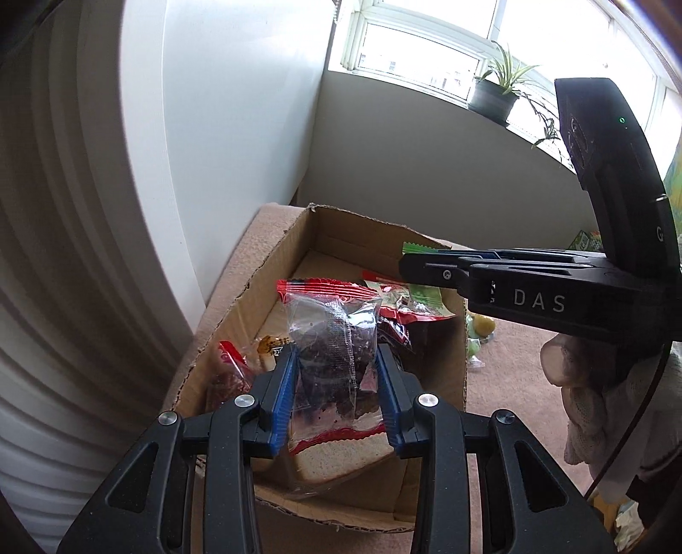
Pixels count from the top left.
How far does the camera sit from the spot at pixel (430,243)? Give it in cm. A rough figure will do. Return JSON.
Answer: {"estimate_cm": 27}
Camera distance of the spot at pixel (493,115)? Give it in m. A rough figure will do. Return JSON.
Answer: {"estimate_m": 0.55}
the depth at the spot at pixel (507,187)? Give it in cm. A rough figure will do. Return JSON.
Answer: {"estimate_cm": 69}
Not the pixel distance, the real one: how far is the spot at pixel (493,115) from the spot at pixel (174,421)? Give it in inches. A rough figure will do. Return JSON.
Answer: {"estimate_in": 35}
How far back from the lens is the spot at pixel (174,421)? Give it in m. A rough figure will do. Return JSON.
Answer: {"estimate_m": 0.06}
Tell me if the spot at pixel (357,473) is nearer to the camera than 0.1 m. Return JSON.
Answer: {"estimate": false}
